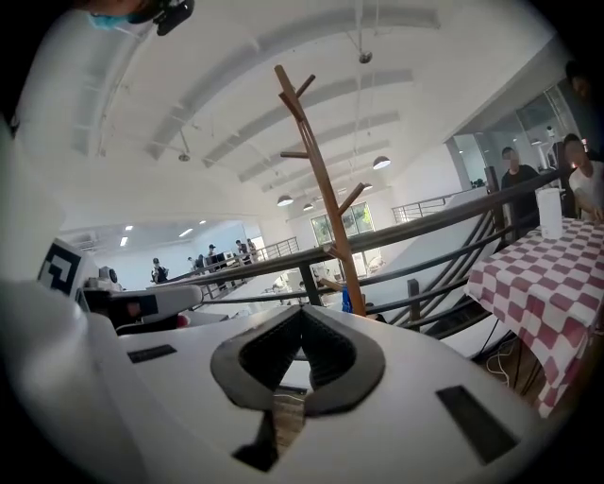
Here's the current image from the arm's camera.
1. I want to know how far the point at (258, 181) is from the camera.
481 centimetres.
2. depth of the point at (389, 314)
202 centimetres.
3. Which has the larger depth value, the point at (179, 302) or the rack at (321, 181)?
The rack at (321, 181).
